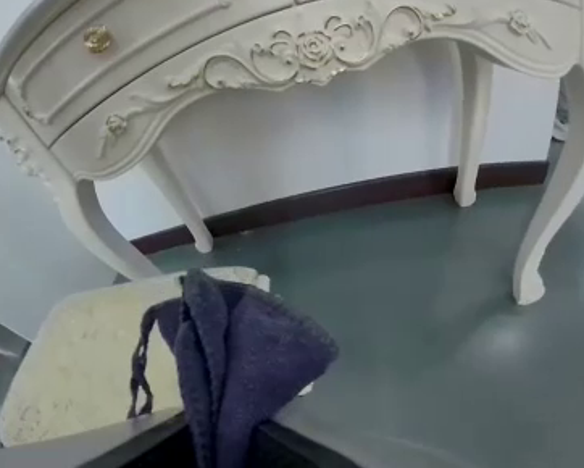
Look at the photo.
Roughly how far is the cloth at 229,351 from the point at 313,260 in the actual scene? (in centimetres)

72.1

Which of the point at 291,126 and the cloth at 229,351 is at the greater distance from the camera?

point at 291,126

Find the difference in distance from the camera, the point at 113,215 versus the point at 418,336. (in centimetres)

30.1

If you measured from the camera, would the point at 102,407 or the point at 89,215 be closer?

point at 102,407

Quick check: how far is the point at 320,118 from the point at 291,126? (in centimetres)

8.8

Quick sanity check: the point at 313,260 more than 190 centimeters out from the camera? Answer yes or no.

No.

